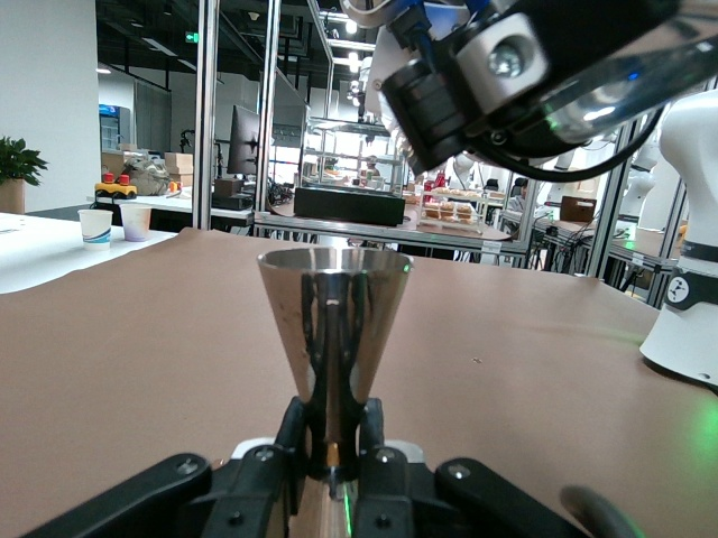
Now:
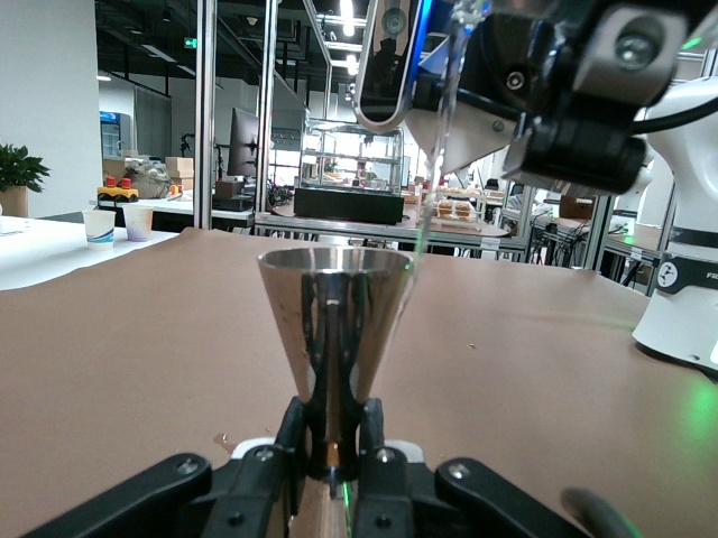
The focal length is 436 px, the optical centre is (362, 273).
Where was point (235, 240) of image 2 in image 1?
[234, 241]
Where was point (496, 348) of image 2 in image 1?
[501, 362]
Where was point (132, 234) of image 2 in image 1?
[130, 234]
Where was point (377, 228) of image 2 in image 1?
[377, 229]
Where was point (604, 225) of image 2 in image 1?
[608, 232]
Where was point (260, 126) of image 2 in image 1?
[261, 123]
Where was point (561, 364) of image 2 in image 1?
[568, 381]
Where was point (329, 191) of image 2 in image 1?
[329, 191]
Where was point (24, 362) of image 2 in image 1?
[13, 376]
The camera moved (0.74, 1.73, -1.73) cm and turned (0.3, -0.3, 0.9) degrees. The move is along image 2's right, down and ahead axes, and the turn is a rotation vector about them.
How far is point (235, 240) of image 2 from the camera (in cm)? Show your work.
In image 1: (234, 241)
Lens distortion: small
With the camera's turn undone = (234, 241) rotated by (-0.3, 0.3, -0.9) degrees = (236, 245)
Disparity in y = 245 - 240 = 5 px, too small to triangulate
Estimated depth ≈ 120.6 cm
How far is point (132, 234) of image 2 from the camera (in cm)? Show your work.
In image 1: (130, 234)
Lens distortion: small
With the camera's turn undone = (130, 234) rotated by (-0.3, 0.3, -0.9) degrees = (132, 240)
Disparity in y = 240 - 234 = 6 px, too small to triangulate
Estimated depth ≈ 113.5 cm
